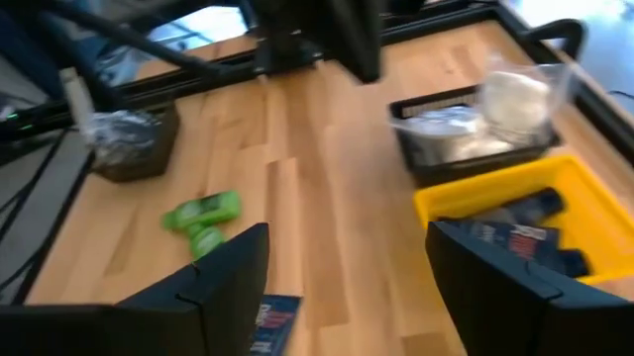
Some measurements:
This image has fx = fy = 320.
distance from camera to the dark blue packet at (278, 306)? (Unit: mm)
around 322 millimetres

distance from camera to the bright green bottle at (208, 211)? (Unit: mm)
around 392 millimetres

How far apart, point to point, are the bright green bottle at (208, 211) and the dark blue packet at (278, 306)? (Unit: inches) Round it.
around 6 inches

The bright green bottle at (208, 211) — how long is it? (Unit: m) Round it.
around 0.10 metres

